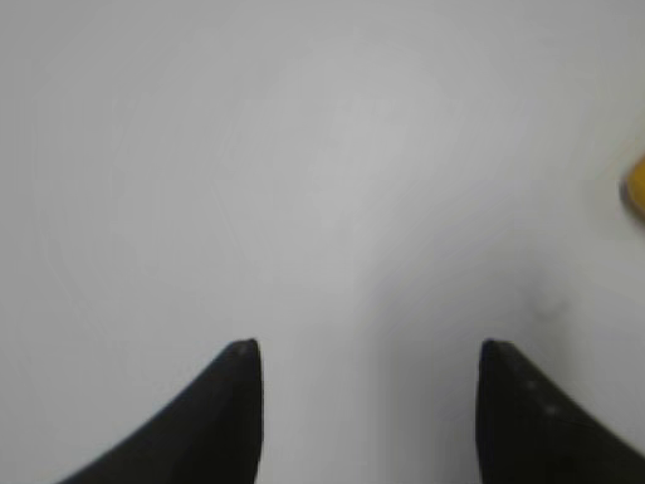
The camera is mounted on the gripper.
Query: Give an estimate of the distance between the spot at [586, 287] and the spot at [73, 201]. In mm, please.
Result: 276
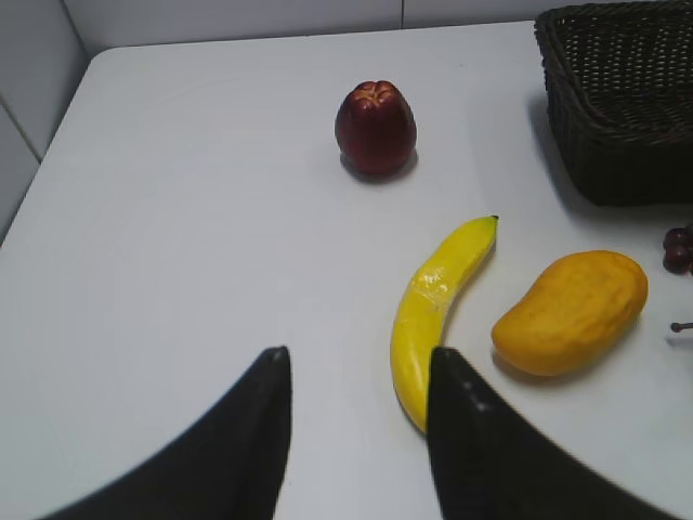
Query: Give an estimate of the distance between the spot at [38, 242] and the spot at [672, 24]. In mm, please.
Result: 603
